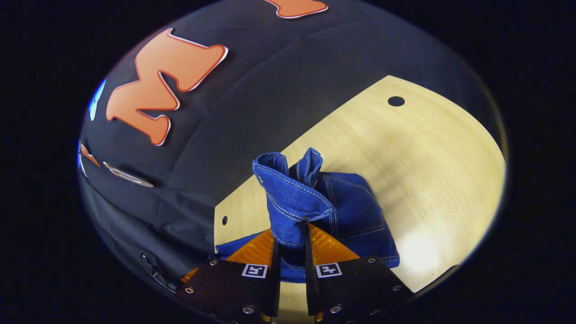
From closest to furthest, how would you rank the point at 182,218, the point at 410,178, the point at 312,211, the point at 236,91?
1. the point at 312,211
2. the point at 410,178
3. the point at 236,91
4. the point at 182,218

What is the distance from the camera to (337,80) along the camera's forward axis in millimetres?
354

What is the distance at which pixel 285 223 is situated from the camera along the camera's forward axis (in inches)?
4.32

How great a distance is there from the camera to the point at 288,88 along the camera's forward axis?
0.337 meters

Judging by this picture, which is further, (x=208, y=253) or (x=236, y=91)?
(x=208, y=253)

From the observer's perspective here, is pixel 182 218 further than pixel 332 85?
Yes

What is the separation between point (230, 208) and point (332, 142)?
58.6 cm

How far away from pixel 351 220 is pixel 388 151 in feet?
0.716

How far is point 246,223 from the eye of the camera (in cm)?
50.4

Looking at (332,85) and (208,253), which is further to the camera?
(208,253)

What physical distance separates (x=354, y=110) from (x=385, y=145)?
196 millimetres

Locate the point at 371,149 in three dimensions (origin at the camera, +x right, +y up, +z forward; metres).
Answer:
(0.206, 0.046, 0.315)

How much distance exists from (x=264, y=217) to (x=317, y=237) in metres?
0.382

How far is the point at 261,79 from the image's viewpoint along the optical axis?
29.4 centimetres

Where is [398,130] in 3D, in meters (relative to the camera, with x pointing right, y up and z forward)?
(0.279, 0.102, 0.279)

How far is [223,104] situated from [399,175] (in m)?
0.454

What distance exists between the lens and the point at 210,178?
55.6cm

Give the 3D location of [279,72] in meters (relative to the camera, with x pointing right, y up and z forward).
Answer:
(-0.024, 0.263, 0.290)

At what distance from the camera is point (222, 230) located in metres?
0.616

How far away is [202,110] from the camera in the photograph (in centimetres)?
30.4

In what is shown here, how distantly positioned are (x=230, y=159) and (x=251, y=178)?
0.176 m

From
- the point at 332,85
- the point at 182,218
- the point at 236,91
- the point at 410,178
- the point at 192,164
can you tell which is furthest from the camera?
the point at 182,218

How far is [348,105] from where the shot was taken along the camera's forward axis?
43.7 centimetres
